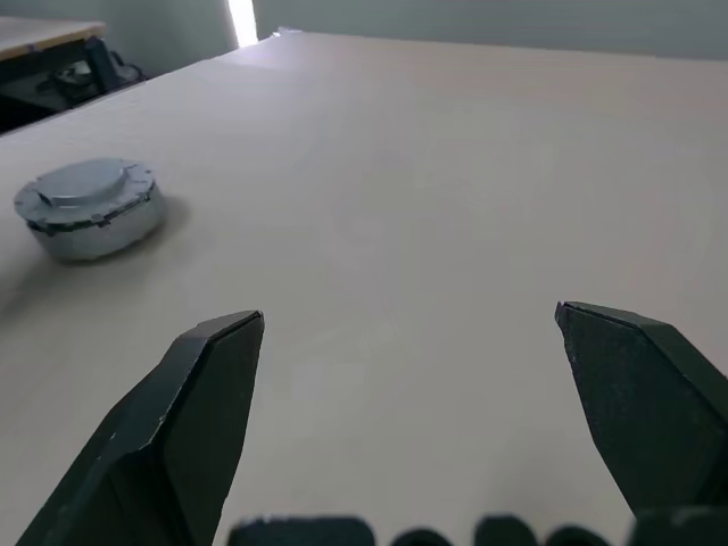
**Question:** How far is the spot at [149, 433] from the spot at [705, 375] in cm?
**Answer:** 7.8

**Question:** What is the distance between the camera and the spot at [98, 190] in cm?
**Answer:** 29.5

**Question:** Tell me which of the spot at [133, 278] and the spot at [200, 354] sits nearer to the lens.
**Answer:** spot at [200, 354]

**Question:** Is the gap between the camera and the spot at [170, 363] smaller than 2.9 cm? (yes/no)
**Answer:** No.

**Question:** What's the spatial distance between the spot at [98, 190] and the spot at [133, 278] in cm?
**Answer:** 6.4

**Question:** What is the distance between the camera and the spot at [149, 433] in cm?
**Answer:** 5.8

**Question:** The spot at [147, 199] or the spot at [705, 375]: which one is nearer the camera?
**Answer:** spot at [705, 375]

